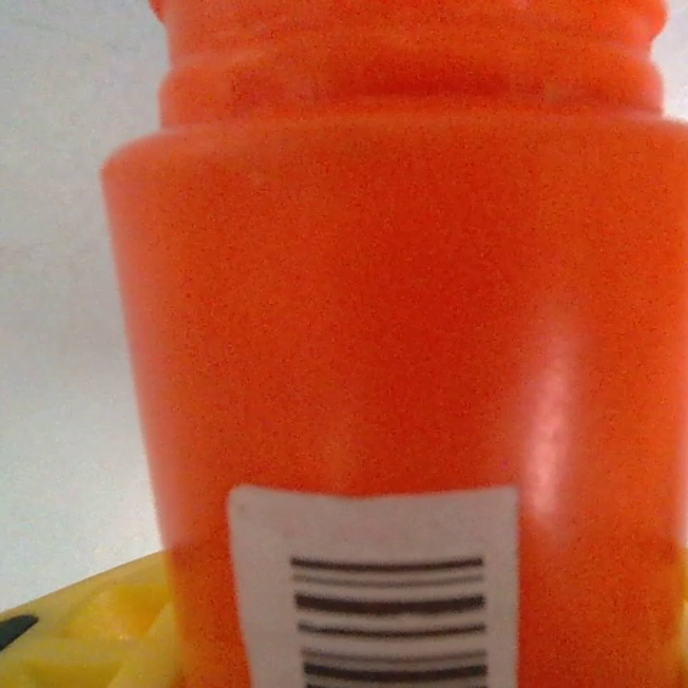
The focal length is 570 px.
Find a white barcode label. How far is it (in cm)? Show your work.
Location: (380, 591)
Opposite edges: (237, 586), (518, 586)
Size in pixels = 518 - 237 = 281 px
Physical size ~ 2.6 cm
Depth = focal length * physical size / size in pixels = 570 * 2.6 / 281 = 5.3 cm
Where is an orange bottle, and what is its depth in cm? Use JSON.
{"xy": [412, 225], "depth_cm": 4.5}
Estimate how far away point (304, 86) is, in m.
0.05
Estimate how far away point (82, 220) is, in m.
0.10
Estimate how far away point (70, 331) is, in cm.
11.3
